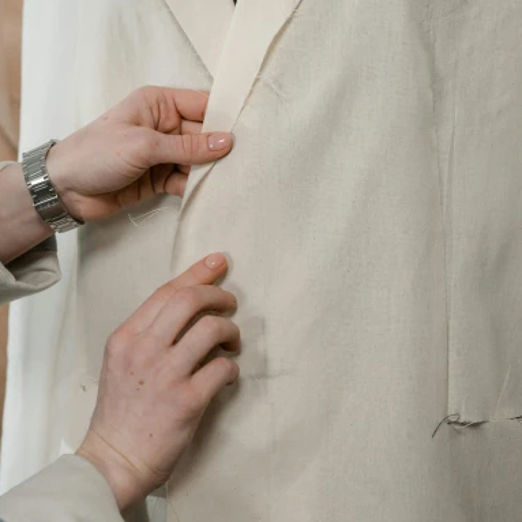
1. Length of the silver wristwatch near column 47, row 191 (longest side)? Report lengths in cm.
6.6
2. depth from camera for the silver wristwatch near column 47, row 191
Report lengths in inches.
49.5
